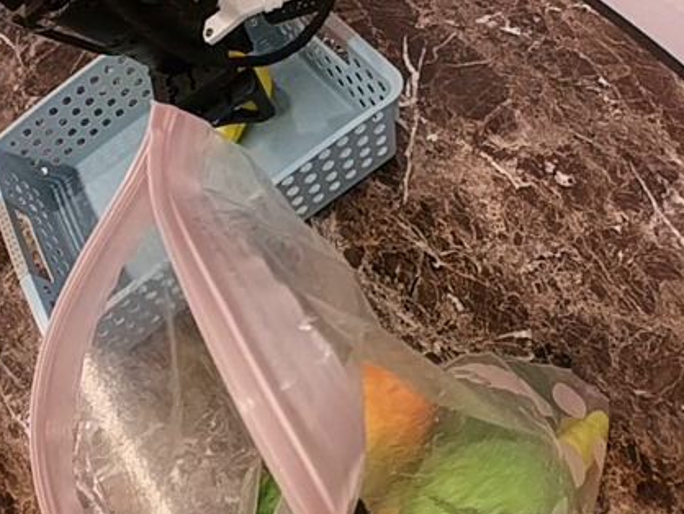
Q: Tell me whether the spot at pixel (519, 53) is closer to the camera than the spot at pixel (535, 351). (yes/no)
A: No.
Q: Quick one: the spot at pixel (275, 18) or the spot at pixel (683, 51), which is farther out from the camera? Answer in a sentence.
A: I'd go with the spot at pixel (683, 51).
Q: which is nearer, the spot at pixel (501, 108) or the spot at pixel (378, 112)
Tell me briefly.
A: The spot at pixel (378, 112), by the look of it.
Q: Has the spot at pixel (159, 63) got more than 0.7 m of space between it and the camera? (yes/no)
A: No.
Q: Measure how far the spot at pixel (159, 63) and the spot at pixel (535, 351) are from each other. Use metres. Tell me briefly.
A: 0.319 m
